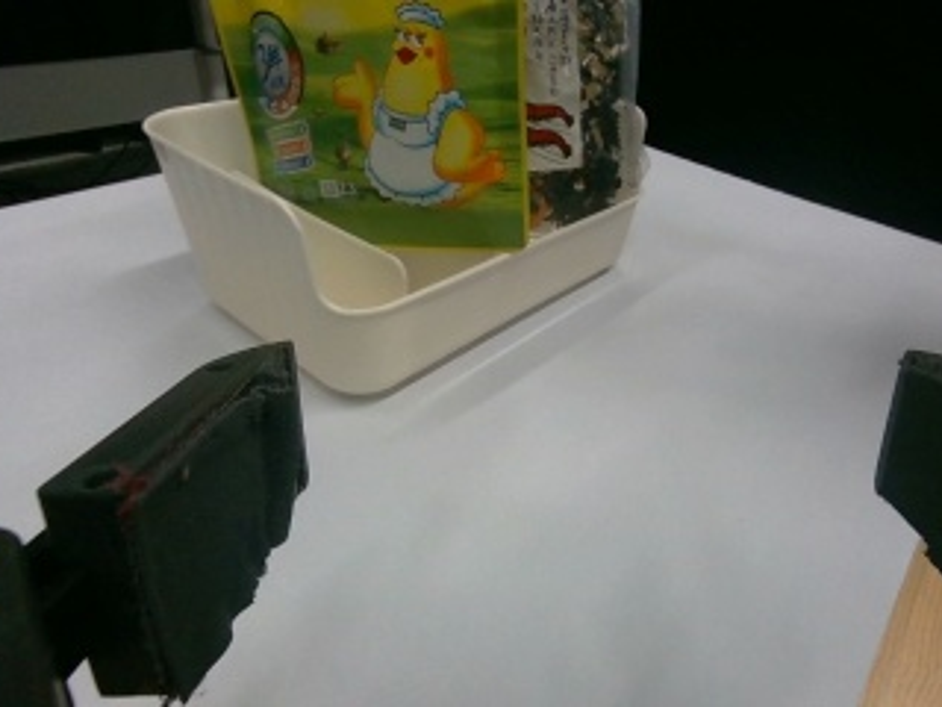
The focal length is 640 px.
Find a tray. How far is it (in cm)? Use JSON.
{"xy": [307, 278], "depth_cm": 23.4}
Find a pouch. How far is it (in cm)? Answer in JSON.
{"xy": [381, 101], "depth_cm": 26.1}
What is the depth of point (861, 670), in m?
0.202
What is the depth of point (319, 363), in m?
0.268
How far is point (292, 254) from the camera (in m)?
0.232
